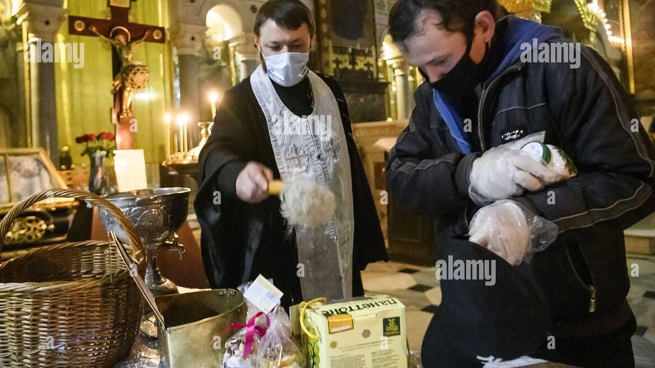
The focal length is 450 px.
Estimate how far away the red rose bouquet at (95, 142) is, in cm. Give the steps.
Endpoints: (75, 142), (115, 138)
Real span: about 36.9 cm
Span in the image = sqrt((115 - 75)^2 + (142 - 138)^2) = 40 px
Distance from the camera = focal length * real span / span in the image = 450 * 36.9 / 40 = 415.1 cm
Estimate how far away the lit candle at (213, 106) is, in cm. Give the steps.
Endpoints: (211, 91), (215, 117)
Real span: about 26.6 cm
Span in the image = sqrt((215 - 211)^2 + (117 - 91)^2) = 26 px
Distance from the camera = focal length * real span / span in the image = 450 * 26.6 / 26 = 460.4 cm
